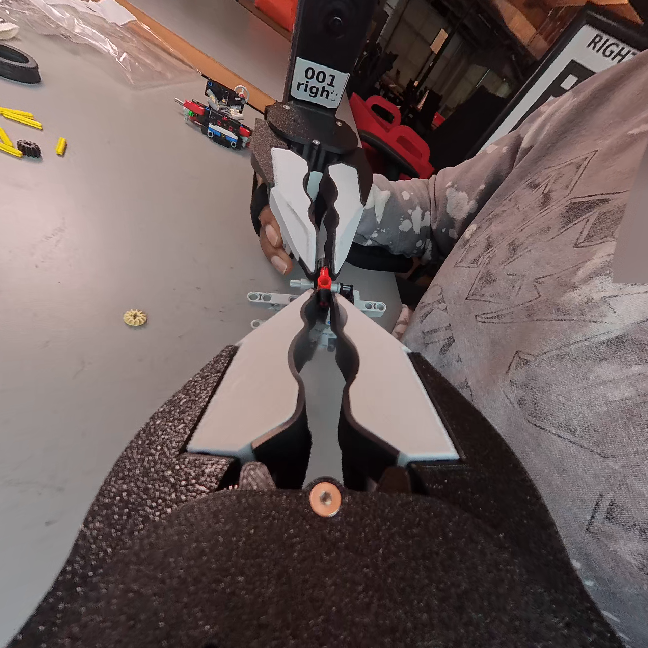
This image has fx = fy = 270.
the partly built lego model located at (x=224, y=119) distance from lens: 0.382 metres
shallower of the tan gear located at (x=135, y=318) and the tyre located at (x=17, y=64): the tan gear
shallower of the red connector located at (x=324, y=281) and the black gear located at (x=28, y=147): the red connector
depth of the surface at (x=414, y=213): 0.375 metres
